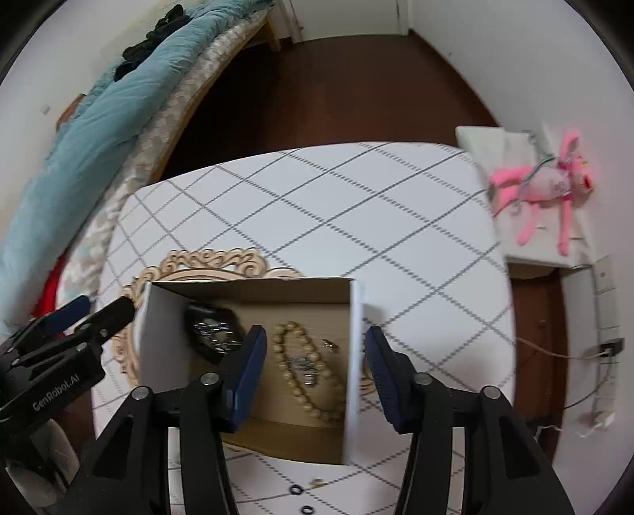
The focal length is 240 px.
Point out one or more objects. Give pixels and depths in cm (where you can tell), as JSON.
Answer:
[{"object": "pink plush toy", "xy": [547, 186]}, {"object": "open cardboard box", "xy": [155, 337], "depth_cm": 18.0}, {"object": "beige bead necklace", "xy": [305, 376]}, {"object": "silver chain", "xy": [214, 331]}]

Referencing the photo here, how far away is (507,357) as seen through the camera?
0.165m

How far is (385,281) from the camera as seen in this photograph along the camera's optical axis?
21.4 cm

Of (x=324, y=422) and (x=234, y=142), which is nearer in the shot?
(x=324, y=422)

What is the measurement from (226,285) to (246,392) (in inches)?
4.24

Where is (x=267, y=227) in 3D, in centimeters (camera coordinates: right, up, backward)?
(-5.1, 4.5, -25.6)

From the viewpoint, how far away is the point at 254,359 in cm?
9.1

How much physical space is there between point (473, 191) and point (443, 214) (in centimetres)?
5.5

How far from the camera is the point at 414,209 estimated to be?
0.229 m

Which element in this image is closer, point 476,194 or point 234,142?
point 476,194

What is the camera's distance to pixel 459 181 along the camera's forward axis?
228mm

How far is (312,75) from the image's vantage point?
1.074 metres

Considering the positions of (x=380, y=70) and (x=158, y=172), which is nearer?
(x=158, y=172)

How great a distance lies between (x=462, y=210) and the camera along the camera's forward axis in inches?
8.59

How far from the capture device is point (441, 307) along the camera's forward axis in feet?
0.642

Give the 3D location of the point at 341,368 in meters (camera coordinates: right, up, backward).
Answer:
(0.022, -0.085, -0.195)

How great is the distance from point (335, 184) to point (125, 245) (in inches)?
13.37

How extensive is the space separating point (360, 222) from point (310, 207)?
0.182 ft
